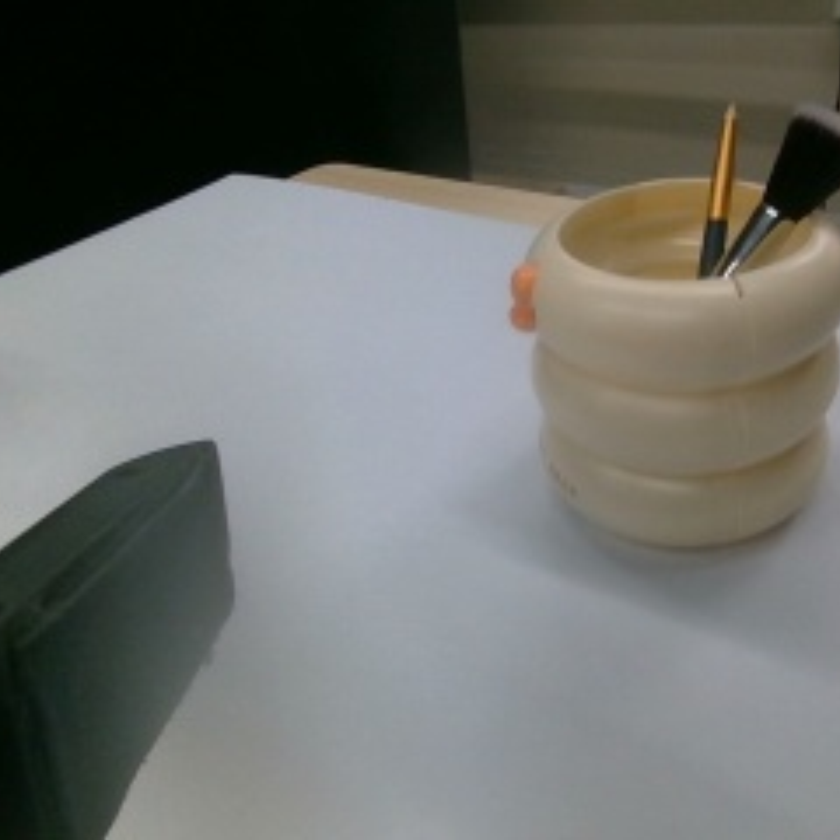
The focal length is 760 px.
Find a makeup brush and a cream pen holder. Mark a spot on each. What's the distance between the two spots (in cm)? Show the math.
Makeup brush: pixel (831, 148), depth ≈ 21.7 cm
Cream pen holder: pixel (684, 362), depth ≈ 20.9 cm
Difference across the image ≈ 7.6 cm
Depth difference = 21.7 − 20.9 = 0.8 cm
Total distance = √(difference across the image² + depth difference²) = √(7.6² + 0.8²) = 7.6 cm
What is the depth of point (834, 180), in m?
0.221
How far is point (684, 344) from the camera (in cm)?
20.6
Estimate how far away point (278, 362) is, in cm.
39.4
